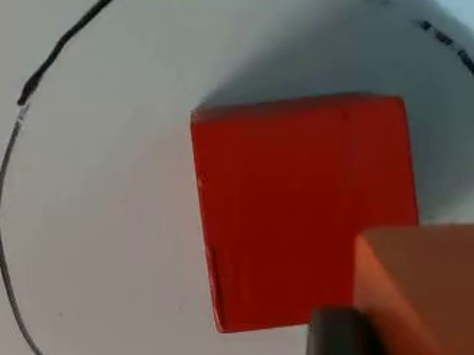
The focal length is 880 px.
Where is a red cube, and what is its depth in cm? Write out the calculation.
Pixel: (298, 175)
Edges: (203, 222), (414, 197)
Span in pixels = √((414 − 203)² + (222 − 197)²) = 212 px
Actual span ≈ 4.7 cm
Depth = focal length × actual span ÷ span in pixels = 880 × 4.7 ÷ 212 = 19.5 cm
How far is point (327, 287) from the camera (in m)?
0.20
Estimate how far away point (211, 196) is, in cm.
19.4
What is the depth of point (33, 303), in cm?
24.9
